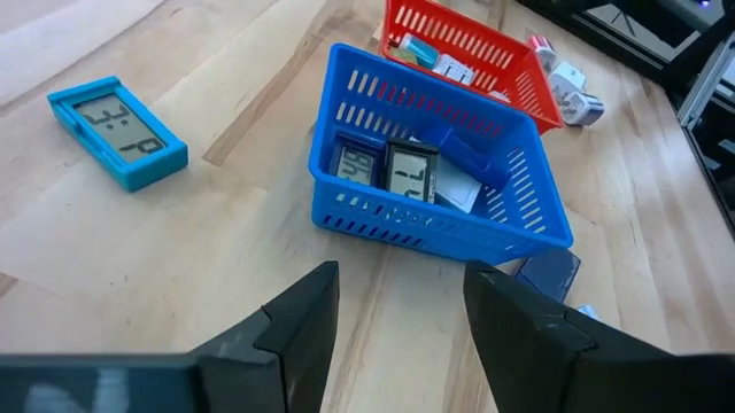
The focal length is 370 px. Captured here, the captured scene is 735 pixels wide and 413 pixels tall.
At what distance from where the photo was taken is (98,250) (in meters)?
0.170

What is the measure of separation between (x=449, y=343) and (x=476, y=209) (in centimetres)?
10.0

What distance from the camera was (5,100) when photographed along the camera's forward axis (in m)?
0.192

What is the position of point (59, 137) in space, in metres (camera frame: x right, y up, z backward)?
(-0.163, 0.038, -0.192)

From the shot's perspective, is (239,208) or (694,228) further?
(694,228)

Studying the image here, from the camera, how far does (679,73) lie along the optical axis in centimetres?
60.2

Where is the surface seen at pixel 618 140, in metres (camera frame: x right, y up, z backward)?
(0.298, 0.084, -0.443)

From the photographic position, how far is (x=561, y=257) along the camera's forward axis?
10.26 inches

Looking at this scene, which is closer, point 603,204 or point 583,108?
point 603,204

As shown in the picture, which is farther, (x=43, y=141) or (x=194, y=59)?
(x=194, y=59)

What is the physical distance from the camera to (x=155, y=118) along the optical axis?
0.203 m

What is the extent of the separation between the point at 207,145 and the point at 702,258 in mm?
457

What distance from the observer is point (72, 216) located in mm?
174

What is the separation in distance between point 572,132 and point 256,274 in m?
0.377

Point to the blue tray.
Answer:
(442, 218)

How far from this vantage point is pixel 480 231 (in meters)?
0.196

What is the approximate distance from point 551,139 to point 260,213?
0.314 metres

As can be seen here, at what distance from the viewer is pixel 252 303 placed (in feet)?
0.599
